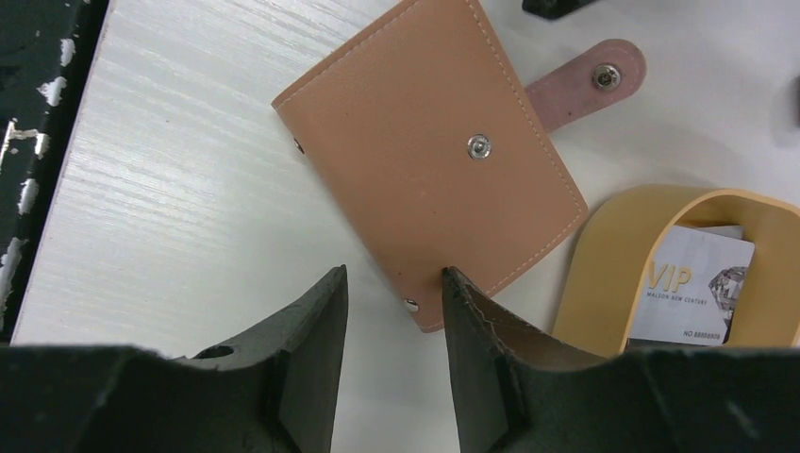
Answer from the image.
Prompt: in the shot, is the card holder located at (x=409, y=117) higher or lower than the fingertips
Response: In the shot, the card holder located at (x=409, y=117) appears higher than the fingertips.

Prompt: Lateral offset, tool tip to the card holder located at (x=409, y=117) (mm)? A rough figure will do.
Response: Just about 5 mm right.

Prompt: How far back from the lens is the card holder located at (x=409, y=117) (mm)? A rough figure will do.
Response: Its depth is about 133 mm.

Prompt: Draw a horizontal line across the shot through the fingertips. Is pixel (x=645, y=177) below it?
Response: No.

